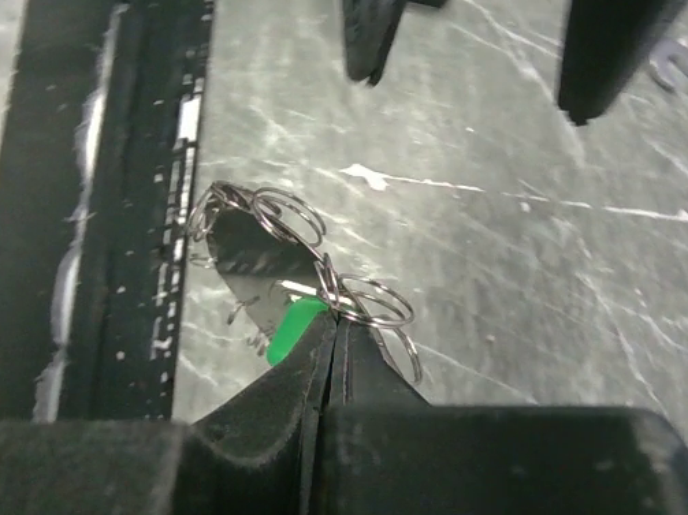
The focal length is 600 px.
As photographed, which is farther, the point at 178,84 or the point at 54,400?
the point at 178,84

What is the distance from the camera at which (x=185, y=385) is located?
1.251 feet

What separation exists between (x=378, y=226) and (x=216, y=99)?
14.7 centimetres

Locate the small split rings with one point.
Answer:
(364,302)

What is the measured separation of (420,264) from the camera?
0.439 metres

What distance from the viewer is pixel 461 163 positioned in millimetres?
464

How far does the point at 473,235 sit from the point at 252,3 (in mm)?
242

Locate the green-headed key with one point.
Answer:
(290,328)

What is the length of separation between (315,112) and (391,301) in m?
0.150

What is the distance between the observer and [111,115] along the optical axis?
0.399 meters

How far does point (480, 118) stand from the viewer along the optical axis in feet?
1.566

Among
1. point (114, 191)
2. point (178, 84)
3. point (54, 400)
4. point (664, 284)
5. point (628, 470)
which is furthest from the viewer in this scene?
point (664, 284)

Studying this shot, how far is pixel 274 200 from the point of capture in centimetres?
42.0

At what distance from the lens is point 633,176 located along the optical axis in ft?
1.661

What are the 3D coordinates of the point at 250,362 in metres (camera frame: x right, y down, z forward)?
(-0.061, 0.069, 0.395)

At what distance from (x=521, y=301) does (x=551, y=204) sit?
0.087 meters

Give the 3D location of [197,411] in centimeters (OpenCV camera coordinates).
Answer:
(-9.2, 9.8, 38.0)

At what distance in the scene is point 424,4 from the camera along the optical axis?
485 mm

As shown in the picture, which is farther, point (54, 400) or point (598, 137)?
point (598, 137)
